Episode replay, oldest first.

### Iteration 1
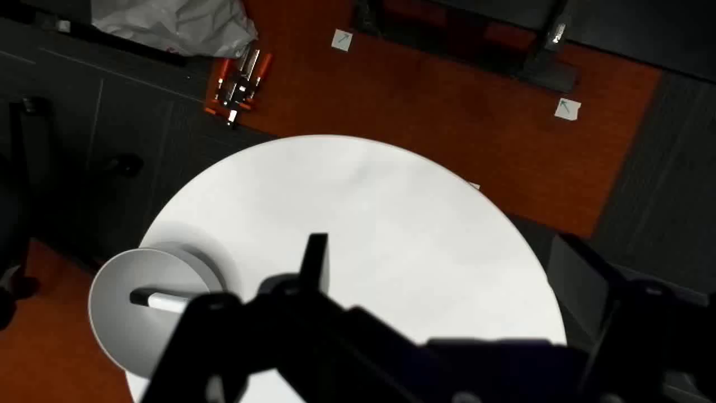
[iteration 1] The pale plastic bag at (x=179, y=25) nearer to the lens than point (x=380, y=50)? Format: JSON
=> {"result": true}
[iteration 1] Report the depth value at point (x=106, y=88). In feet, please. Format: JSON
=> {"result_ft": 4.7}

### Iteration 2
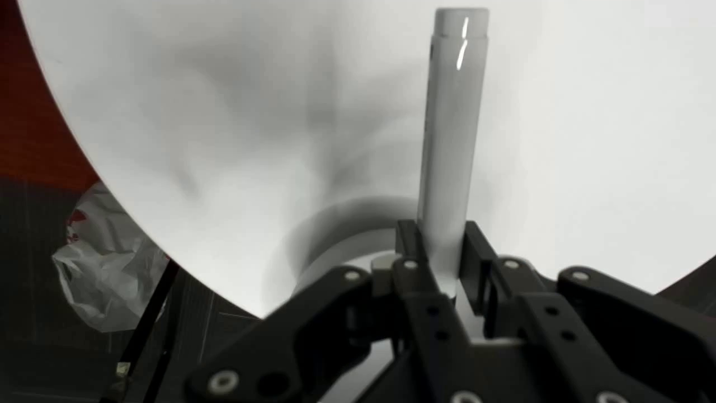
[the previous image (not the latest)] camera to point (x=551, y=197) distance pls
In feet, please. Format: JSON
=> {"result_ft": 4.1}
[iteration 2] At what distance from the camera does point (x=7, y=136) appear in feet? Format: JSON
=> {"result_ft": 3.2}
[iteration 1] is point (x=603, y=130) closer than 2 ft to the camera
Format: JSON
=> {"result": false}
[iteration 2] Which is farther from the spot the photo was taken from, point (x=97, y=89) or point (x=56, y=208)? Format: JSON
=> {"result": "point (x=56, y=208)"}
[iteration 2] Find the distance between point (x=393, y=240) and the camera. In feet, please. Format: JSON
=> {"result_ft": 1.0}
